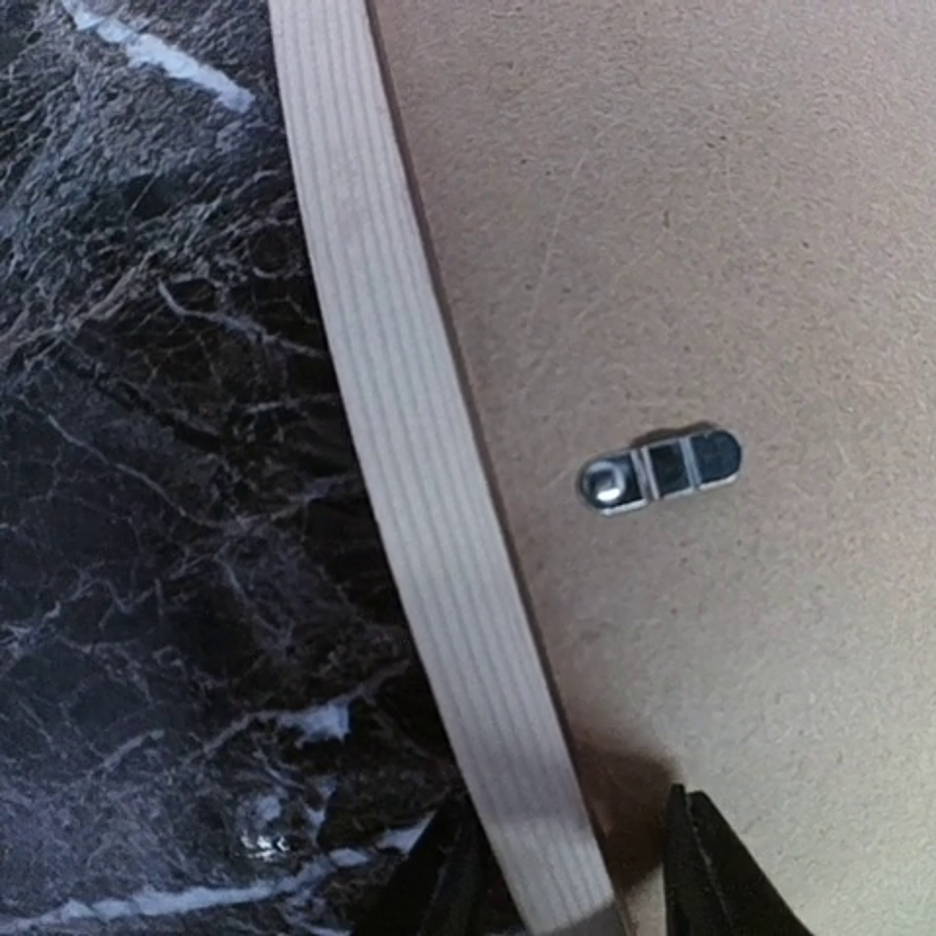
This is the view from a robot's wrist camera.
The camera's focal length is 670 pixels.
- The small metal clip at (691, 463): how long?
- Approx. 26 mm
